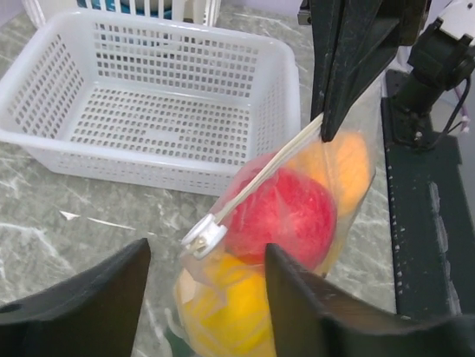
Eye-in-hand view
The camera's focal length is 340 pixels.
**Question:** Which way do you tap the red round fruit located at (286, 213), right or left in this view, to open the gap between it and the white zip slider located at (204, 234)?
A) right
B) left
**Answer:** A)

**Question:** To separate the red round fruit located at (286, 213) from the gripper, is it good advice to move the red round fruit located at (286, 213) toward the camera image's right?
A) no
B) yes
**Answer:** B)

